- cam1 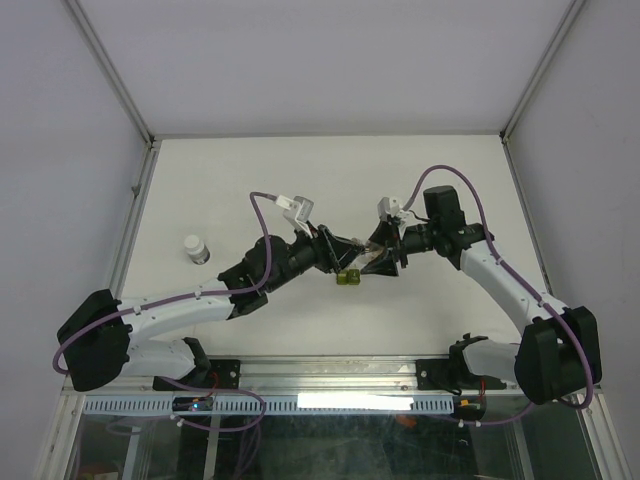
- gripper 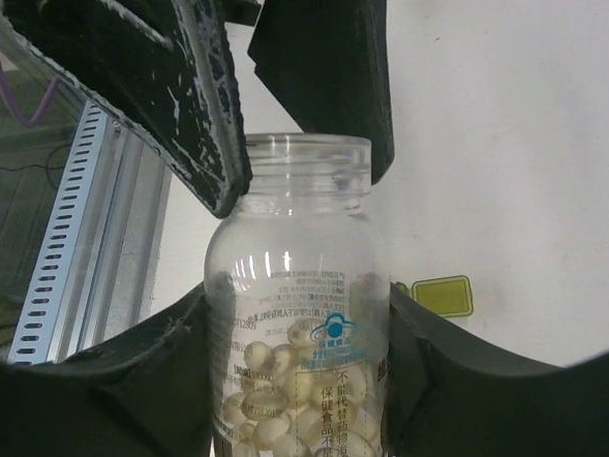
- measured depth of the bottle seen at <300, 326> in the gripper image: 92 mm
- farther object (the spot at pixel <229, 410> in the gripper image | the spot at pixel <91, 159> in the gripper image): the spot at pixel <91, 159> in the gripper image
